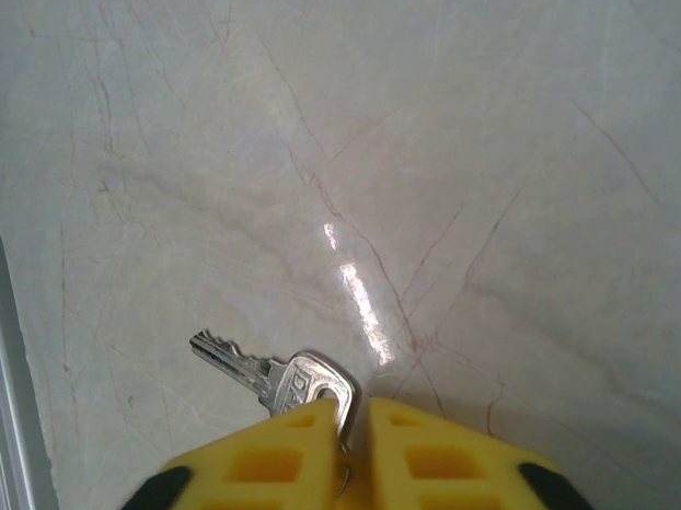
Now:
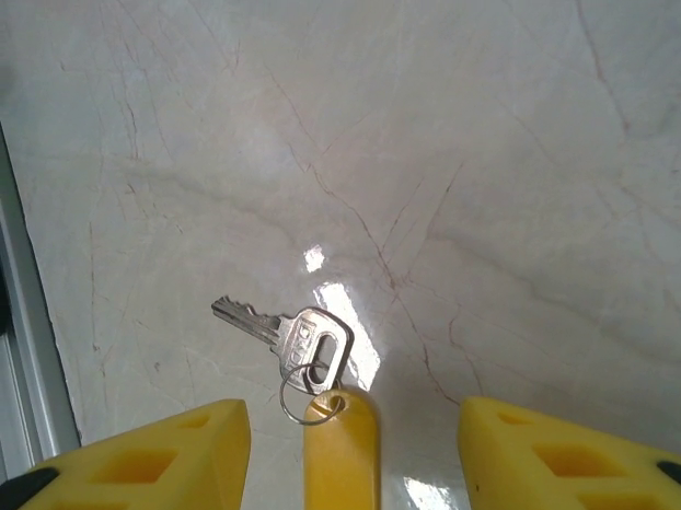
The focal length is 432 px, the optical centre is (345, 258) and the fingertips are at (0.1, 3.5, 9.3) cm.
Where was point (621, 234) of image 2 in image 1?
out of view
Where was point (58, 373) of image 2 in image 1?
[29, 391]
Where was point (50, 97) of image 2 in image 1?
[20, 68]
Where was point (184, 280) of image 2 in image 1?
[161, 304]
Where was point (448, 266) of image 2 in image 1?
[490, 330]
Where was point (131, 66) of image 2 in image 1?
[106, 34]
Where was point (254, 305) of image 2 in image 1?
[240, 344]
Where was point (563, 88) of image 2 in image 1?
out of view
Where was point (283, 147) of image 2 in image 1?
[280, 149]
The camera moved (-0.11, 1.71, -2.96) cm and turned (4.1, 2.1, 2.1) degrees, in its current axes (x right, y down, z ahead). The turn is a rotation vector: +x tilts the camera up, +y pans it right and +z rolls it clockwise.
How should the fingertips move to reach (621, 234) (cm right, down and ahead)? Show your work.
Same point in image 1: out of view, so can't triangulate
Depth by eye ~ 9.7 cm
Right of the camera = (x - centre x) * depth / focal length = (621 - 345) * 9.7 / 432 = 6.2 cm
Down from the camera = (y - centre y) * depth / focal length = (234 - 258) * 9.7 / 432 = -0.5 cm
Offset = (right, down, depth) - fingertips = (6.2, -0.5, 9.7) - (0.1, 3.5, 9.3) = (6.1, -4.0, 0.4) cm
Between the fingers? no
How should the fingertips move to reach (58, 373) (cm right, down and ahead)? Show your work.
Same point in image 1: (29, 391)
Lens distortion: small
Without the rotation = (29, 391) rotated by (-4.1, -2.1, -2.1) degrees = (1, 443)
Disparity in y = 443 - 373 = 70 px
Pixels from centre = 443 - 258 = 185 px
Depth = (focal length * move down - pixels from centre * move ahead) / disparity = (432 * 1.71 - 185 * (-2.96)) / 70 = (738.72 - (-547.6)) / 70 = 1286.32 / 70 = 18.4 cm
Right of the camera ~ -12.4 cm
Down from the camera ~ 5.0 cm
Offset = (right, down, depth) - fingertips = (-12.4, 5.0, 18.4) - (0.1, 3.5, 9.3) = (-12.5, 1.5, 9.1) cm
Between the fingers? no
